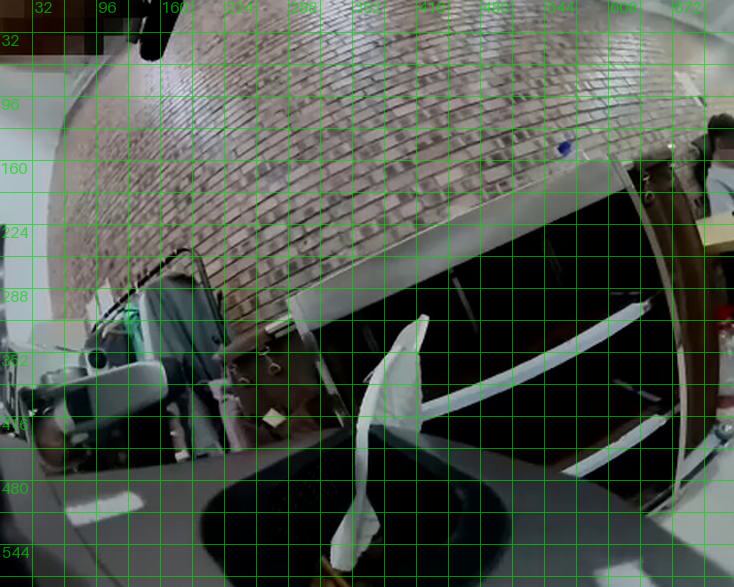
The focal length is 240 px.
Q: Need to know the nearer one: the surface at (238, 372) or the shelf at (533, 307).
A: surface at (238, 372)
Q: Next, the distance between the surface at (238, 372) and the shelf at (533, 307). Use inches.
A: 35.8
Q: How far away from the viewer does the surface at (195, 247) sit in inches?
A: 41.4
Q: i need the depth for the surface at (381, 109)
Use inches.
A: 36.2
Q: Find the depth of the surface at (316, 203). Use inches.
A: 37.6
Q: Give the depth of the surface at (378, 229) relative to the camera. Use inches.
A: 35.9
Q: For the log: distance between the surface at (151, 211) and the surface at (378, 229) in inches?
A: 51.8
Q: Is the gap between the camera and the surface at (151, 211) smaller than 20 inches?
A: No.
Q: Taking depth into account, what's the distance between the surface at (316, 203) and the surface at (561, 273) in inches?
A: 37.1
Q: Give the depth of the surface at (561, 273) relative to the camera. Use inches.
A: 28.0
